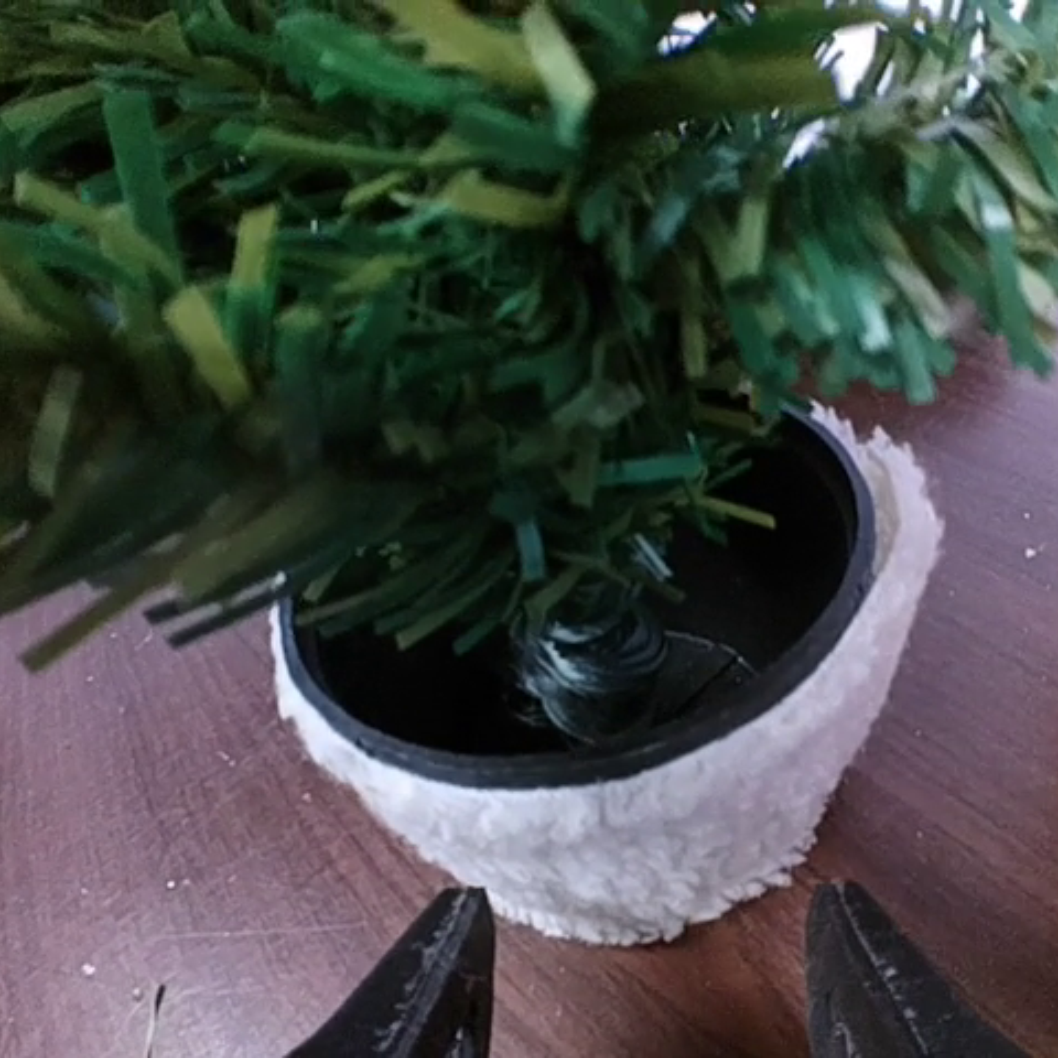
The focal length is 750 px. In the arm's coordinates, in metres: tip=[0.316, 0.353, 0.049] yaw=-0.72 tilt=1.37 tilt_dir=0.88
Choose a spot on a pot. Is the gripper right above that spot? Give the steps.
Pot: pixel (624, 843)
Spot straight below the gripper: (651, 924)
Offset right in the image: about -0.001 m
Offset up in the image: about 0.006 m
Image right, in the arm's axes = (cos(yaw), sin(yaw)) = (cos(-0.72), sin(-0.72)) = (0.752, -0.659)
Image up, in the arm's axes = (-sin(yaw), cos(yaw)) = (0.659, 0.752)
Move = offset right * image right + offset up * image up = -0.001 * (0.752, -0.659) + 0.006 * (0.659, 0.752) = (0.003, 0.005) m
Goal = tip + move = (0.316, 0.353) + (0.003, 0.005) = (0.319, 0.358) m
Distance to move = sqrt(0.003^2 + 0.005^2) = 0.006 m
Lined up (within 0.02 m)? 0.006 < 0.02, so yes
